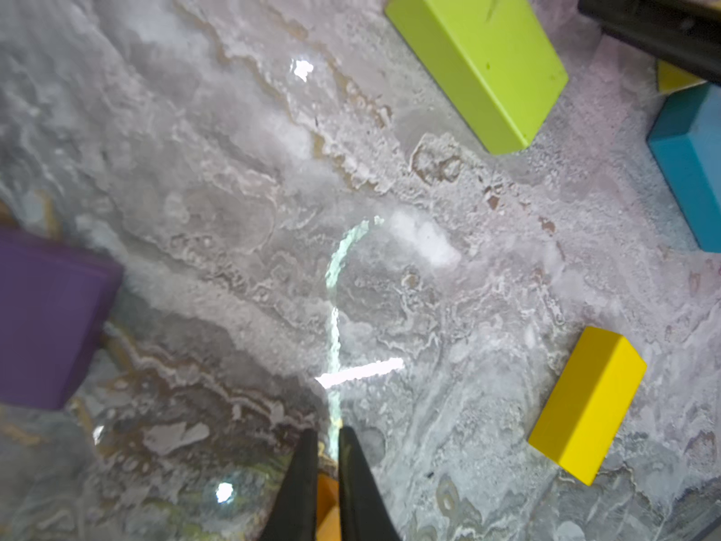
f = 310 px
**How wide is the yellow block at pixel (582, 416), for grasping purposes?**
about 3.3 cm

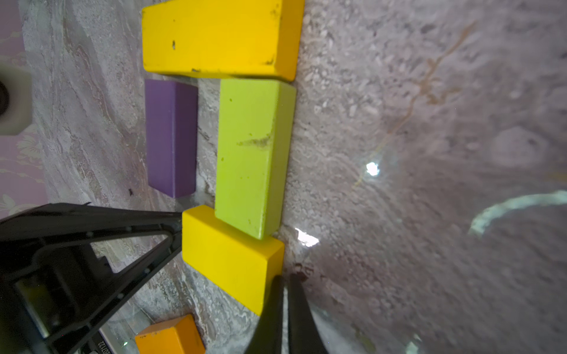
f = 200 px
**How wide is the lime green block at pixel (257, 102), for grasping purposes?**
about 3.2 cm

